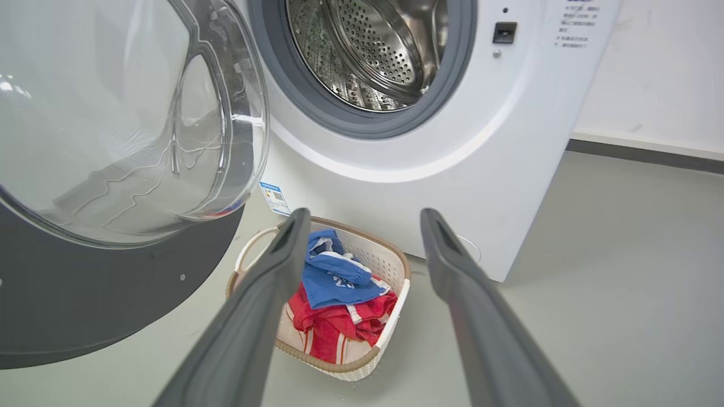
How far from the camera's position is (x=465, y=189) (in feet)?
1.468

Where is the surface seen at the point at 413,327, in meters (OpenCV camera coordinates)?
(0.108, 0.253, 0.555)

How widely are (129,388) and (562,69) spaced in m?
0.871

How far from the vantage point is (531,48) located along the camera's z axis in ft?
0.965

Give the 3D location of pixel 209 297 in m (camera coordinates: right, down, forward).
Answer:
(-0.354, 0.229, 0.653)

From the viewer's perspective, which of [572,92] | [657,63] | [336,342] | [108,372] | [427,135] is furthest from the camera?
[657,63]

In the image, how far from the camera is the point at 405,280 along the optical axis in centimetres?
45.6

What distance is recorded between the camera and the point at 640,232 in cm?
64.4

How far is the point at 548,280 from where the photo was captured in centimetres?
59.2

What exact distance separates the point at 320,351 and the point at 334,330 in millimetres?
55

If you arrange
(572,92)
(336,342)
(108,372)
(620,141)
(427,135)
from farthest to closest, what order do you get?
1. (620,141)
2. (108,372)
3. (336,342)
4. (427,135)
5. (572,92)

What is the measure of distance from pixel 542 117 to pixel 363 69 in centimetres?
57.0

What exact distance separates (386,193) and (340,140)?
131 mm

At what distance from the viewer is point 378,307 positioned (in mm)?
502

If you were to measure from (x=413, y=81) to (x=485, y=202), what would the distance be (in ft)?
1.495

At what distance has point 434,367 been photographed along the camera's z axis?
1.632 feet

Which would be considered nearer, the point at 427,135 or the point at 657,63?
the point at 427,135

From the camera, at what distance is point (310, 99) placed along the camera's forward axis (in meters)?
0.497

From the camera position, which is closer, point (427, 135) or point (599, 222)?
point (427, 135)

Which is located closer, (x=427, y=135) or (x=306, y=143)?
(x=427, y=135)

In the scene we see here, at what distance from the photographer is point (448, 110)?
393 millimetres

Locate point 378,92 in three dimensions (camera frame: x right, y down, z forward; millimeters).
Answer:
(52, -304, 778)

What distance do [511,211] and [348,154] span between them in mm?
296
